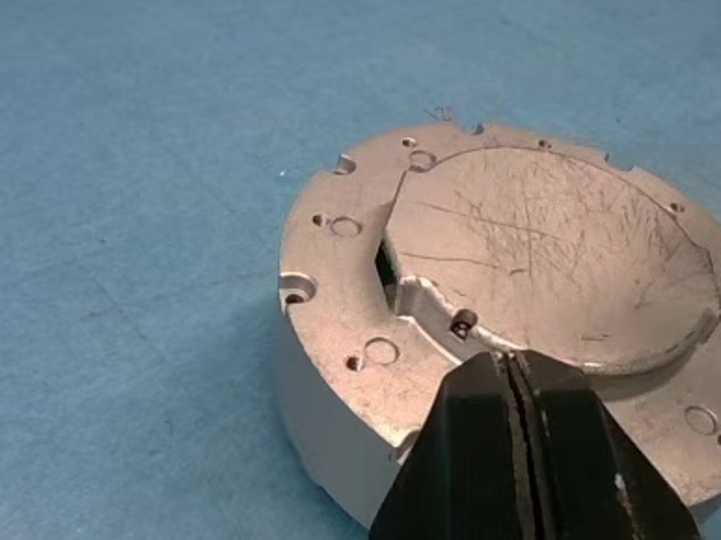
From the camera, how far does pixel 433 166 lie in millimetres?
141

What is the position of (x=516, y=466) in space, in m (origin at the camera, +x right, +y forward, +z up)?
(0.015, 0.070, -0.019)

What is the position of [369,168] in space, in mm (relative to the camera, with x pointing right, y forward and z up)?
(2, 145, 20)

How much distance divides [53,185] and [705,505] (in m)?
0.164

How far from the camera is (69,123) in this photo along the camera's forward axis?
210mm

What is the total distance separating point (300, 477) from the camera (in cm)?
14.2

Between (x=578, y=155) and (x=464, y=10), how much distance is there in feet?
0.555

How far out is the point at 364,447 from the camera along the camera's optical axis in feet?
0.349

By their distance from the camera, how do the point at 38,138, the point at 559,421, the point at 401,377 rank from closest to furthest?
the point at 559,421, the point at 401,377, the point at 38,138

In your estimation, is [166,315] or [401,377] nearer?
[401,377]

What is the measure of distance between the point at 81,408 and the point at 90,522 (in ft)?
0.079

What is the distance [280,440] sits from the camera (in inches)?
5.82

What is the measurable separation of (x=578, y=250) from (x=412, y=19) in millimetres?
185

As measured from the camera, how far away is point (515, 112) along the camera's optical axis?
252 millimetres

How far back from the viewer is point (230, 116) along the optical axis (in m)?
0.223

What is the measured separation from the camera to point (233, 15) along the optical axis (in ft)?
0.870

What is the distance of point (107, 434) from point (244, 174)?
86 millimetres

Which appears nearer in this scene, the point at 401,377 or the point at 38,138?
the point at 401,377

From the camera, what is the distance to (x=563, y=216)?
135 mm

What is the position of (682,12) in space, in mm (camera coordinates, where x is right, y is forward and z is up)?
(157, 344, 126)

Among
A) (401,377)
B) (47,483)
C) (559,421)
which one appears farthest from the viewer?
(47,483)

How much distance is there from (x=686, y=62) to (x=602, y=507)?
0.290 m
